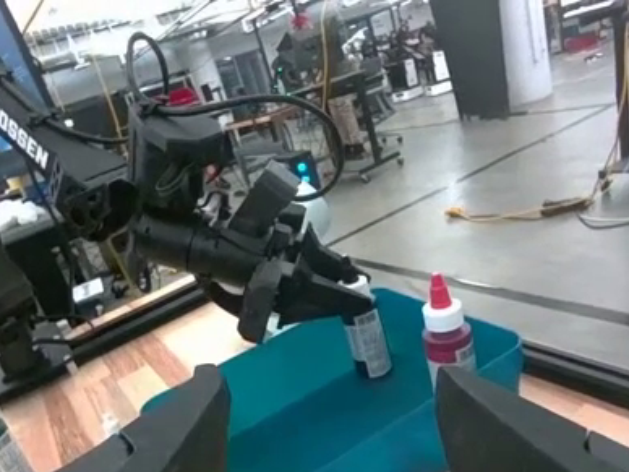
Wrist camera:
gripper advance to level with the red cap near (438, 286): 10.1 inches
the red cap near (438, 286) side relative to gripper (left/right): Right
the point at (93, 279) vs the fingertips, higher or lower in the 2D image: Higher
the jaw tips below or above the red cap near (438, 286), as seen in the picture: Below
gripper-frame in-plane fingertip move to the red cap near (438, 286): 3.9 inches to the right and 2.7 inches down
